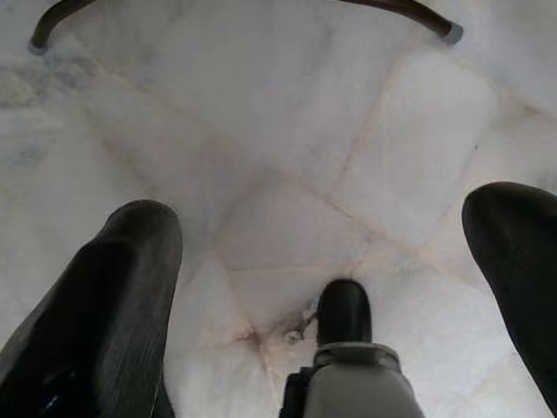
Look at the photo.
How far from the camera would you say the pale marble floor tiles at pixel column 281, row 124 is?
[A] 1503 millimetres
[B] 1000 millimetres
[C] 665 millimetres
C
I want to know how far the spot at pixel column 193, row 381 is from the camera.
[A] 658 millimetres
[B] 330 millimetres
A
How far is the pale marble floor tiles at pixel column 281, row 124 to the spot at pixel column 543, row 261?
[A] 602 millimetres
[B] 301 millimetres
A
